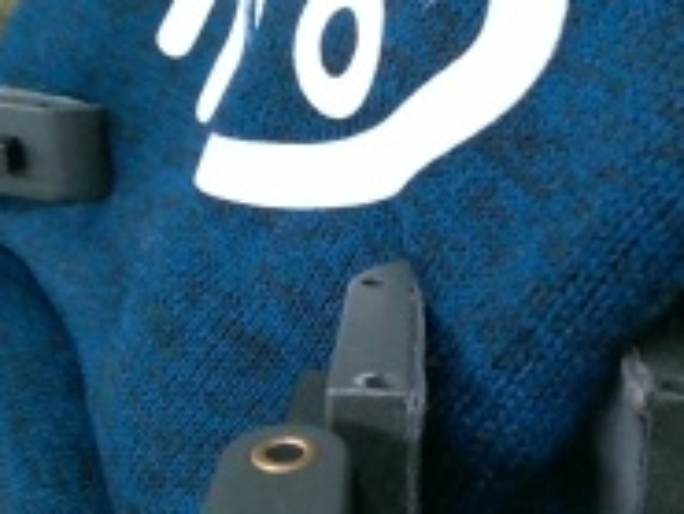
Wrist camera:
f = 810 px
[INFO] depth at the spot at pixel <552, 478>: 86 millimeters
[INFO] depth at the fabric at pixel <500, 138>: 90 millimeters
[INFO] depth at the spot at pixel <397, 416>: 69 millimeters
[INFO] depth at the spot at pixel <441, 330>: 88 millimeters
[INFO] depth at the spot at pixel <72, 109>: 189 millimeters
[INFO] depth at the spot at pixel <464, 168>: 93 millimeters
